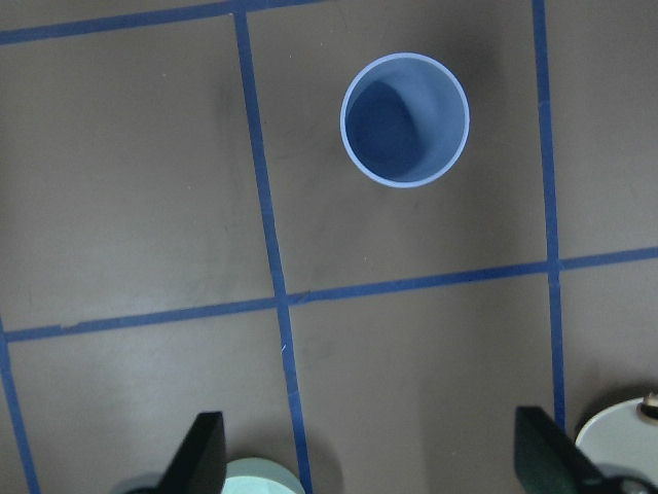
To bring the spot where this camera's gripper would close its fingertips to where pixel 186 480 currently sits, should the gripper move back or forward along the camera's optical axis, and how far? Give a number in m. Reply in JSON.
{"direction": "back", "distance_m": 0.050}

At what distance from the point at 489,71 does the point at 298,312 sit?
254 mm

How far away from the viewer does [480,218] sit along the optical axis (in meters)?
0.405

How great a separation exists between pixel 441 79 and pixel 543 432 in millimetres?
232

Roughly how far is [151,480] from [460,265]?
0.339 metres

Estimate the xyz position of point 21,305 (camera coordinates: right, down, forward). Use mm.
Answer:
(-265, 50, 407)

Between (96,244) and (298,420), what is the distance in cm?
23.2

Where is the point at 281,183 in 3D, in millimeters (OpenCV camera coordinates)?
(-41, -52, 396)

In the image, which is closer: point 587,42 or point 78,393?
point 587,42

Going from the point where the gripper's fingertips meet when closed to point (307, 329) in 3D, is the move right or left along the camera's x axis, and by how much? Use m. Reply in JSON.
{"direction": "left", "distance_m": 0.032}

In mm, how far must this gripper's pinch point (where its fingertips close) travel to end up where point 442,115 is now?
235

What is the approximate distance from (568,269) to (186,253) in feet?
1.074

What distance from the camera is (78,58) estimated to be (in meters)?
0.376

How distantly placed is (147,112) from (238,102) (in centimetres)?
7.3

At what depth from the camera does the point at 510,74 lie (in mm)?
387

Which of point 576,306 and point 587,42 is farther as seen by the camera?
point 576,306

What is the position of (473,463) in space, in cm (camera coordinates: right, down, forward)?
(13.1, 20.0, 44.0)

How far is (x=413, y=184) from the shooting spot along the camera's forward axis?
29.8cm

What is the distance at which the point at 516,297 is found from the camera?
417mm

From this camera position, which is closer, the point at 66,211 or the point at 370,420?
the point at 66,211

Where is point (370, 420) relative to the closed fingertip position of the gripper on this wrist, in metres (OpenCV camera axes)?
(0.024, 0.099, 0.271)

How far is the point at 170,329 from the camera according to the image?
41.3 centimetres

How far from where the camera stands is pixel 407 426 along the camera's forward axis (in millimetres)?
433

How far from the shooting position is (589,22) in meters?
0.381

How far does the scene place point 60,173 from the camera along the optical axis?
39.0cm
